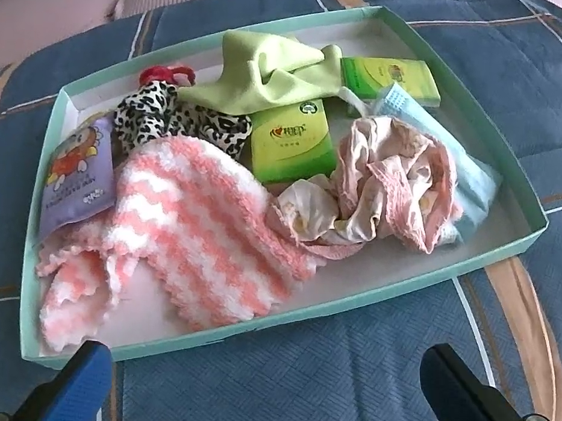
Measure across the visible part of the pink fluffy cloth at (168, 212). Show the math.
Physical size ≈ 9.8 cm
Endpoints: (157, 139), (186, 322)
Size in pixels = √((186 − 157)² + (322 − 139)²) = 185 px
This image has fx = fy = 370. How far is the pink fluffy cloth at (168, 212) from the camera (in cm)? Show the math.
Distance = focal length × physical size / size in pixels = 370 × 9.8 / 185 = 19.6 cm
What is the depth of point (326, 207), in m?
0.175
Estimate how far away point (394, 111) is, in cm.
19.3
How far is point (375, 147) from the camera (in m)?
0.172
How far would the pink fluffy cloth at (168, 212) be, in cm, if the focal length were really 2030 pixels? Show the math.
Distance = focal length × physical size / size in pixels = 2030 × 9.8 / 185 = 107.5 cm
